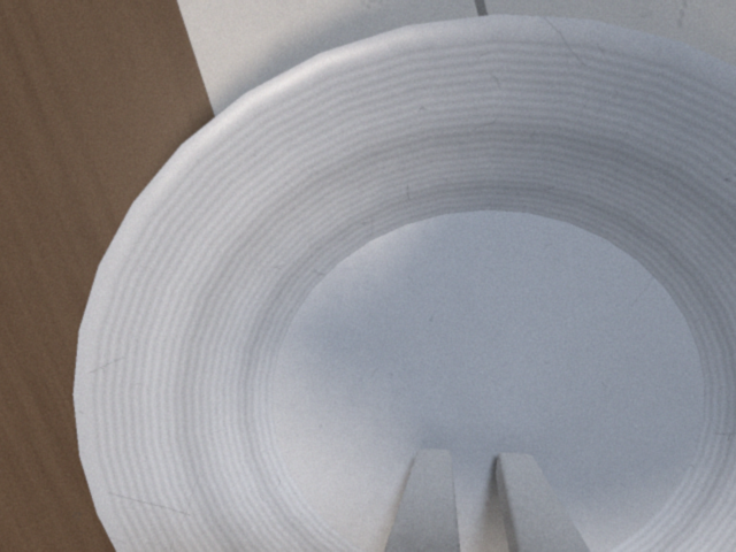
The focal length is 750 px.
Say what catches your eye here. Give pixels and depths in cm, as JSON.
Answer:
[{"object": "plate", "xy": [485, 303], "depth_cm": 13.1}]

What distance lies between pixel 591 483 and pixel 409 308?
50mm

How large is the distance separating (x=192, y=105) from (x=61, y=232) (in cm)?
3.5

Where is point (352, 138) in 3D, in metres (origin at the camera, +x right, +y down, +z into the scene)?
(-0.002, -0.021, 0.113)

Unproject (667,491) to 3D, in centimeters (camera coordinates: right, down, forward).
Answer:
(5.7, 4.1, 14.2)

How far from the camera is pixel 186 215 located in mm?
117

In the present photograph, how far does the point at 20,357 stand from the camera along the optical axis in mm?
148

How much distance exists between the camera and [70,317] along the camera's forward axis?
0.14 metres

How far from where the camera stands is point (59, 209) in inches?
5.35

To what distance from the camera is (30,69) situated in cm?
12.7

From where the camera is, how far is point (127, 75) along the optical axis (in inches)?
4.97

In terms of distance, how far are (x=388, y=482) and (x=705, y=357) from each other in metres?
0.06

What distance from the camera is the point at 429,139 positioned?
11.4 centimetres

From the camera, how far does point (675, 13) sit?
116 millimetres
